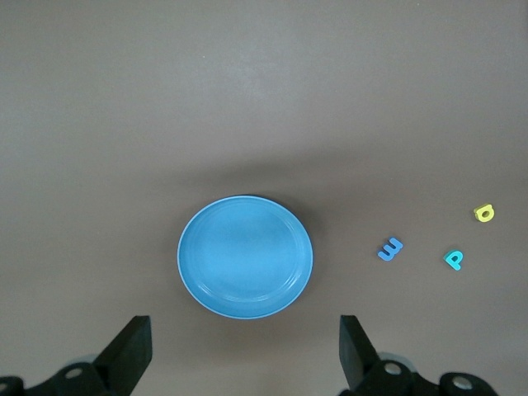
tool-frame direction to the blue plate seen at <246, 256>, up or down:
down
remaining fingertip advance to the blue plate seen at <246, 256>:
31.9 cm
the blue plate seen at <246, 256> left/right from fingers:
left: 2.1 cm
